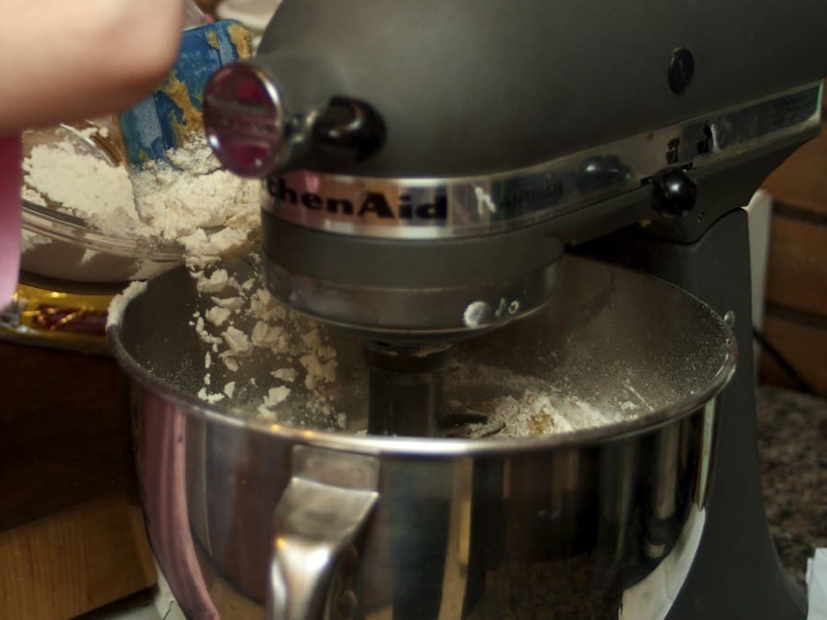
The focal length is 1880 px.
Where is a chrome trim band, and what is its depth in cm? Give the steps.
Position in the image: (531, 184)
Opposite edges: (270, 212), (816, 123)
Span in the image = √((816 - 270)² + (212 - 123)²) = 553 px
Physical span ≈ 18.7 cm
Depth = focal length · physical span / span in the image = 1880 · 18.7 / 553 = 63.6 cm
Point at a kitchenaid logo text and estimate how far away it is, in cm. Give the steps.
Position in the image: (360, 202)
Opposite edges: (267, 193), (446, 212)
Span in the image = √((446 - 267)² + (212 - 193)²) = 180 px
Physical span ≈ 5.9 cm
Depth = focal length · physical span / span in the image = 1880 · 5.9 / 180 = 61.6 cm
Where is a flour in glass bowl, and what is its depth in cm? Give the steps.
Position in the image: (114, 200)
Opposite edges: (22, 191), (257, 217)
Span in the image = √((257 - 22)² + (217 - 191)²) = 236 px
Physical span ≈ 10.2 cm
Depth = focal length · physical span / span in the image = 1880 · 10.2 / 236 = 81.3 cm
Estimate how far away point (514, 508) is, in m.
0.623
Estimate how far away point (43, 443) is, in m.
0.848
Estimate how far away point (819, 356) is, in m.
1.114
